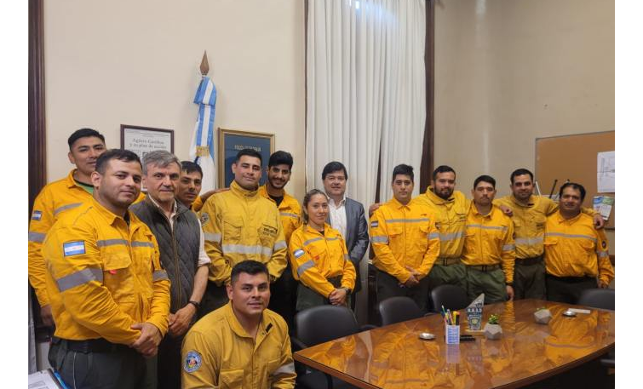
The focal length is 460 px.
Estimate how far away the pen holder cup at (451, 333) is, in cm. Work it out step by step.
Edges: (452, 324), (452, 344)
True size: about 11.0 cm
Apparent size = 344 - 324 = 20 px
Depth = focal length * true size / apparent size = 460 * 11.0 / 20 = 253.0 cm
